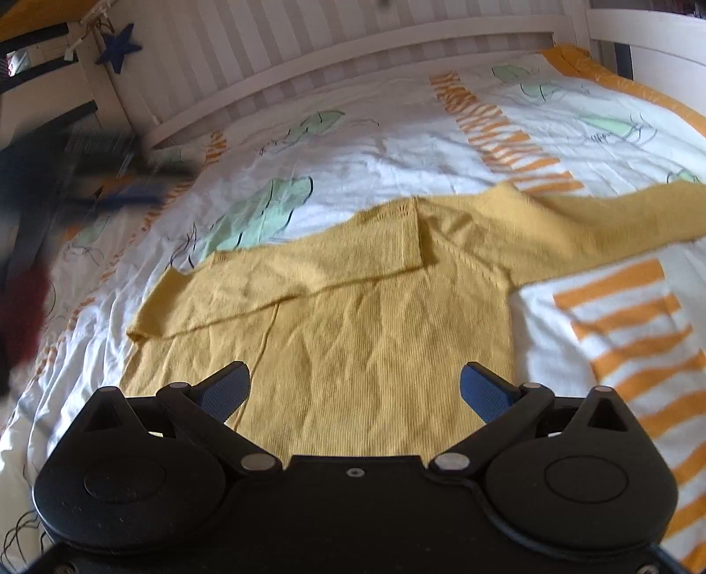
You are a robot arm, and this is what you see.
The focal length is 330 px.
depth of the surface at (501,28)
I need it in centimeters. Roughly 77.4 cm.
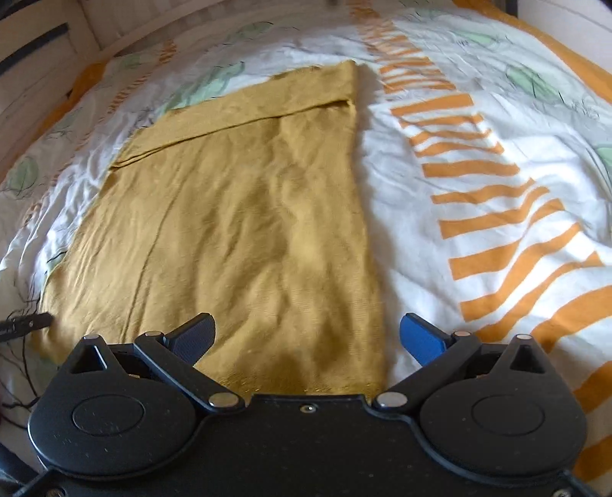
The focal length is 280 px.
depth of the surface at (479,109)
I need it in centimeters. Roughly 24.6 cm.
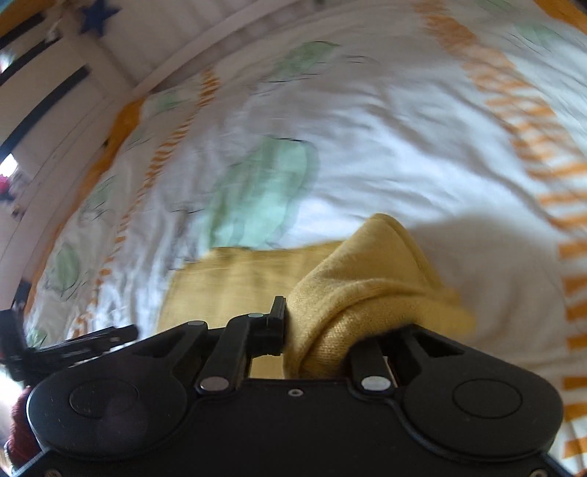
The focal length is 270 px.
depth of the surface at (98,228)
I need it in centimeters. Roughly 63.8 cm.
